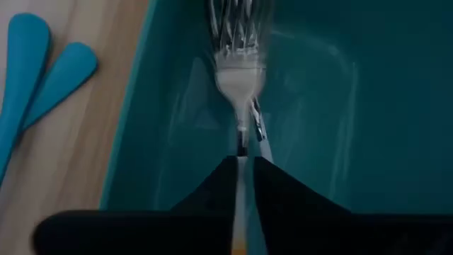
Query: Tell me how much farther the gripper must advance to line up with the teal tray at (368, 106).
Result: 3.9 cm
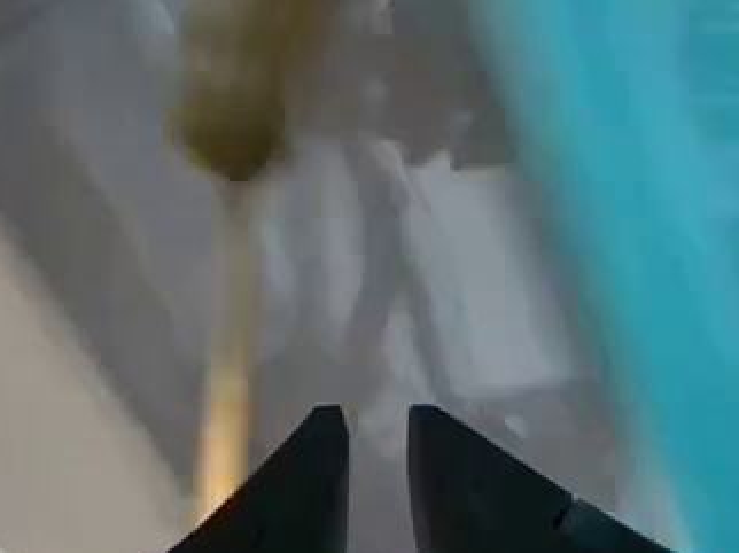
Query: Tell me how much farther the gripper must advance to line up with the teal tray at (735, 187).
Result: 4.9 cm
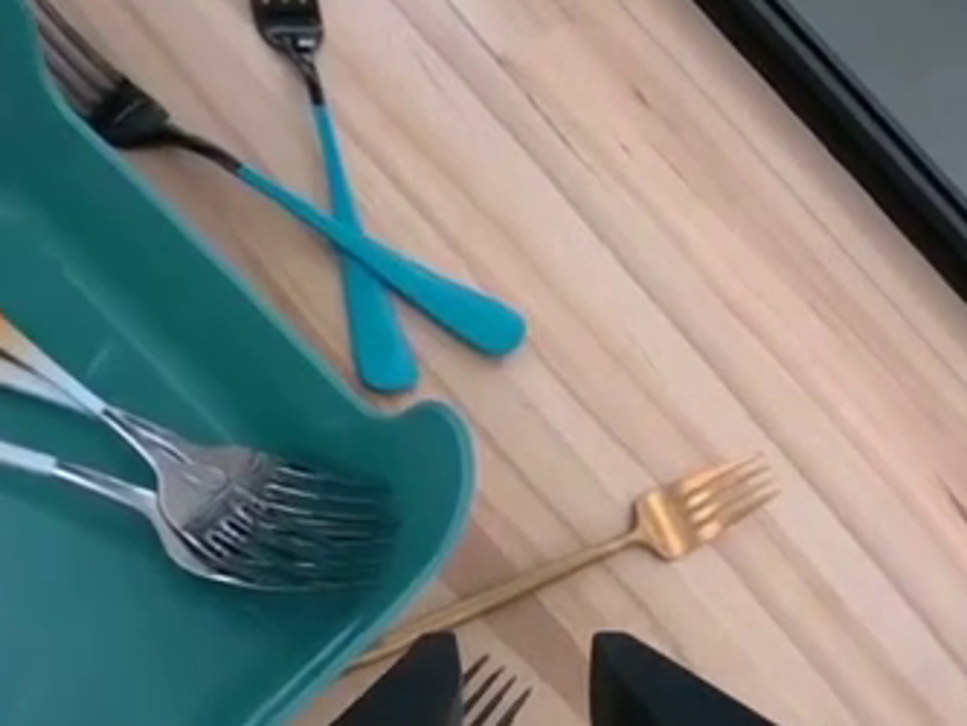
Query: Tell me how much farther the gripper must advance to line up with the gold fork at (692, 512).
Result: 21.1 cm
